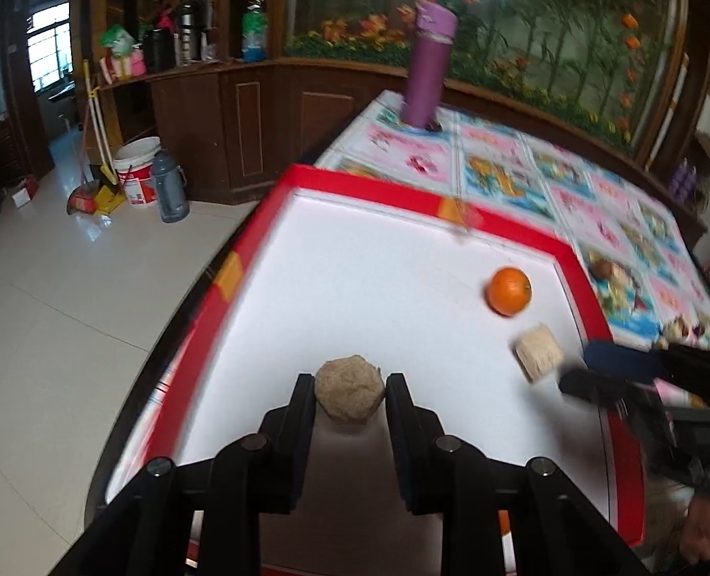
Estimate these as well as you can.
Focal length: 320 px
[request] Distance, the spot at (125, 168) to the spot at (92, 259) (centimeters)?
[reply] roughly 49.9 cm
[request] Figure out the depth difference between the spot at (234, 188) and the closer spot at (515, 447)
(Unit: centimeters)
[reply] roughly 128.5 cm
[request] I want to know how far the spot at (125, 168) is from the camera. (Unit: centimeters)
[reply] roughly 124.1 cm
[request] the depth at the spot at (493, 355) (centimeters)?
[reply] roughly 17.8 cm
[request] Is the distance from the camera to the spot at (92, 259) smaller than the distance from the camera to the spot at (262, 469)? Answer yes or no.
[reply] no
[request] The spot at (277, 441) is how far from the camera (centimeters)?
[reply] roughly 7.5 cm
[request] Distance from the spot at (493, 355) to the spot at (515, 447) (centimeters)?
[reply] roughly 5.9 cm
